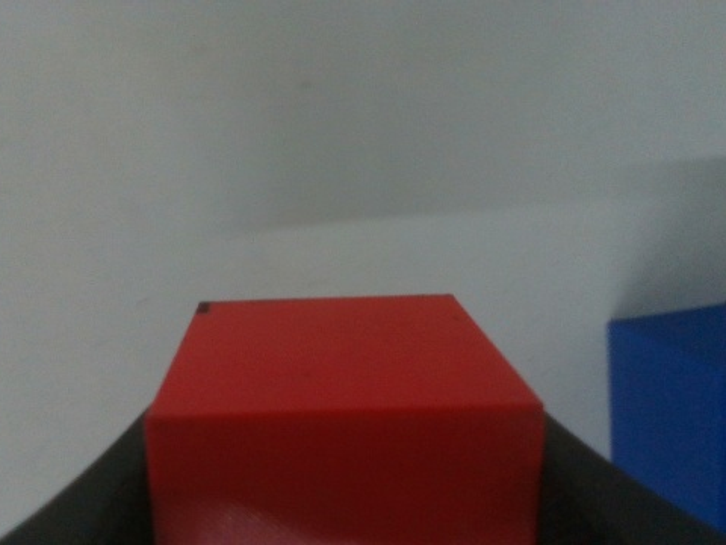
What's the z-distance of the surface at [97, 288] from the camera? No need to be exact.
Depth: 19cm.

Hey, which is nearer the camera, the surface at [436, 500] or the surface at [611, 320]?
The surface at [436, 500] is closer.

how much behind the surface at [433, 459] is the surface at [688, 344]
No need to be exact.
I'd say 9cm.

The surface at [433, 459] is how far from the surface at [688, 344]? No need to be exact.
It's about 12cm.

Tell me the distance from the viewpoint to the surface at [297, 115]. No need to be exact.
The surface at [297, 115] sits about 19cm away.

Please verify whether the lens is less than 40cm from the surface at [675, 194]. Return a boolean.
True

